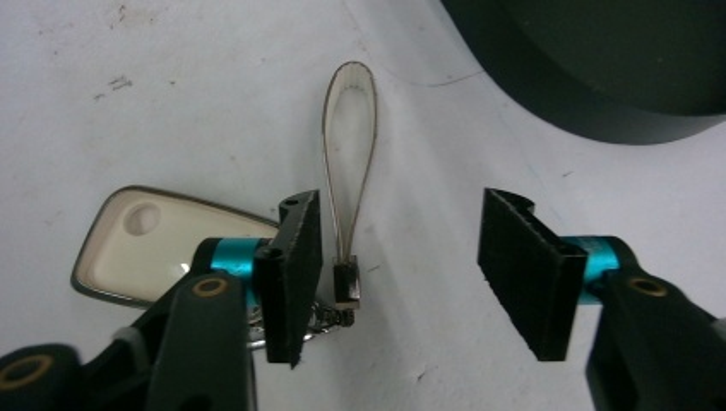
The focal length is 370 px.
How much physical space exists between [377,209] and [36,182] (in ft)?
0.43

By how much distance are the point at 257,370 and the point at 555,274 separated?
10.7 cm

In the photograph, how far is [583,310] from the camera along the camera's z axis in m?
0.14

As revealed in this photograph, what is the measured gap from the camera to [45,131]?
0.479ft

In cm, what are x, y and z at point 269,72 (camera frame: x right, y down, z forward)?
(-3.9, -5.5, 15.5)

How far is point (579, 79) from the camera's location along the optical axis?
5.09 inches

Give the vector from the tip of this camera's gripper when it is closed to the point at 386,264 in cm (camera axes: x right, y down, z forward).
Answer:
(0.0, 1.6, 3.0)

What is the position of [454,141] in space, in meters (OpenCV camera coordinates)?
(0.038, -0.026, 0.154)

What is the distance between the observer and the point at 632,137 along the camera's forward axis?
15.0cm

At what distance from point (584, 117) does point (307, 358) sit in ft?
0.46

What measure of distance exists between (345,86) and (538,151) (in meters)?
0.09

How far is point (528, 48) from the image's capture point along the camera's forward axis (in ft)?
0.44

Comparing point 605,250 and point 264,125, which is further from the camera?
point 264,125

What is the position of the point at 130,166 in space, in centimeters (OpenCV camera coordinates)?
(-9.1, -1.5, 14.5)

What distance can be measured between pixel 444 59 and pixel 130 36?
133mm

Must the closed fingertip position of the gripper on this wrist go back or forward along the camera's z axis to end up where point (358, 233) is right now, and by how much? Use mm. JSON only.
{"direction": "forward", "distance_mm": 32}

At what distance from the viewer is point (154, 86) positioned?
0.15 m

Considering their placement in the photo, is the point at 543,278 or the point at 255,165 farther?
the point at 255,165

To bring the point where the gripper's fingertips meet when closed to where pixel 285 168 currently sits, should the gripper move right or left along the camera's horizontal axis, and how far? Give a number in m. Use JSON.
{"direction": "left", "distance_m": 0.039}

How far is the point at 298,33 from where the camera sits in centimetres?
15.9

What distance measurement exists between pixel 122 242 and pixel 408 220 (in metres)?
0.11

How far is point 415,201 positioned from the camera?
0.485 ft

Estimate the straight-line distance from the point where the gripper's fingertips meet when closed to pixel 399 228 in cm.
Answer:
3.4

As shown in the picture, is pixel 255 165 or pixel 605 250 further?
pixel 255 165

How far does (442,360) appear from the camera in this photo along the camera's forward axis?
13.7cm
